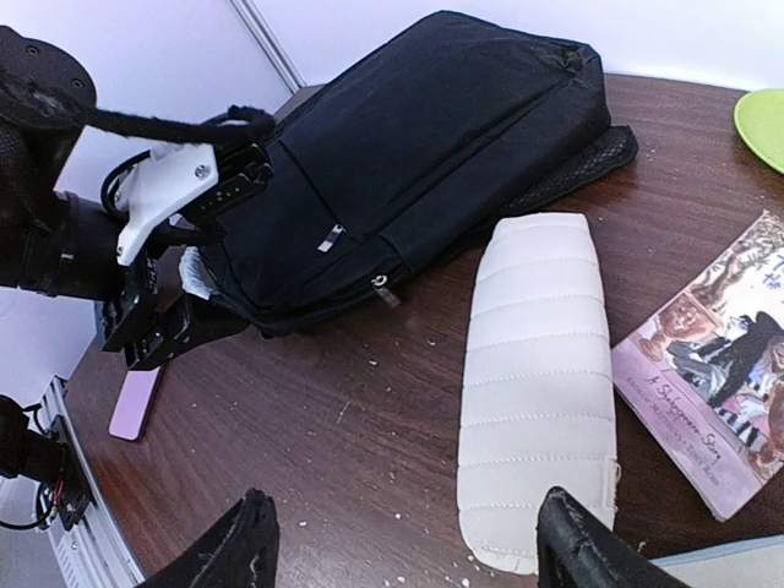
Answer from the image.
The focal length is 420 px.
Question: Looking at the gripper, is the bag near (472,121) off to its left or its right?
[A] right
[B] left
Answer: [A] right

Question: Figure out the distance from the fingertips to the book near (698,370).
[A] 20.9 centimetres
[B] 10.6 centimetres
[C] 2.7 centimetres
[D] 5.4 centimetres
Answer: [A] 20.9 centimetres

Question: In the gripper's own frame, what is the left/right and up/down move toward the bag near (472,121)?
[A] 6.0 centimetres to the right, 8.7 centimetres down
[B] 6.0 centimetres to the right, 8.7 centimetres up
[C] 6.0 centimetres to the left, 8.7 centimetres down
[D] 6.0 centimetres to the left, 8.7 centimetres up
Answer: [B] 6.0 centimetres to the right, 8.7 centimetres up

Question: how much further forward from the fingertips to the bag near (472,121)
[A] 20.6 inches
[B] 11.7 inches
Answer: [B] 11.7 inches

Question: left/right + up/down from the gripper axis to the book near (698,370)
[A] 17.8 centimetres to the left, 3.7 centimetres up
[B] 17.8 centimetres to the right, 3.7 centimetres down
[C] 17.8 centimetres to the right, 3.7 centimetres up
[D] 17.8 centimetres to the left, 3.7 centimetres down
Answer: [B] 17.8 centimetres to the right, 3.7 centimetres down

